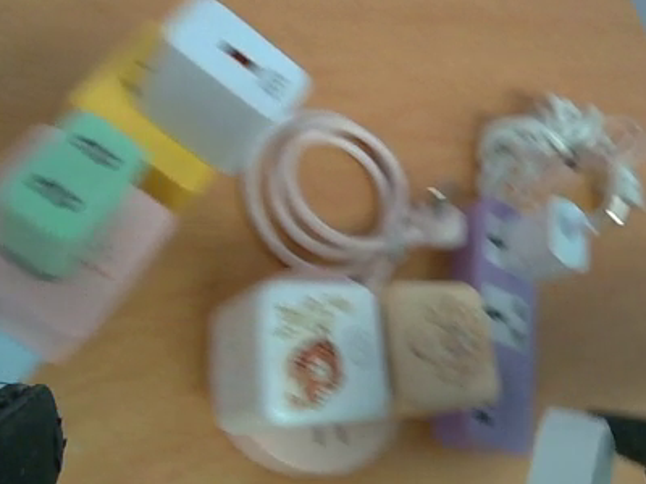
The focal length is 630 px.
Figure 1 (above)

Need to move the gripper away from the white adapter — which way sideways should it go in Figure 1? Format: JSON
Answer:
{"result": "right"}
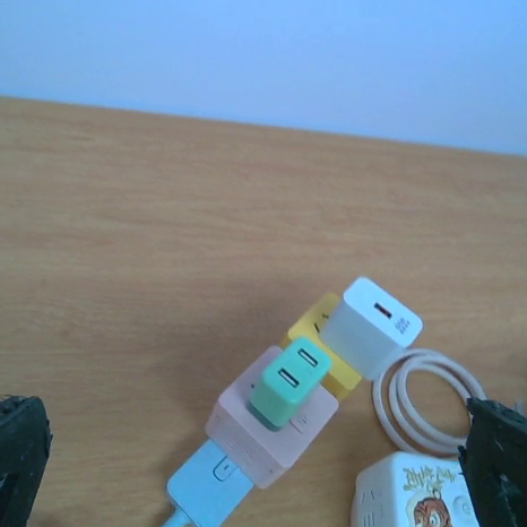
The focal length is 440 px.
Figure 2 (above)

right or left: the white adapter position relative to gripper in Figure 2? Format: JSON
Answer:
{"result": "right"}
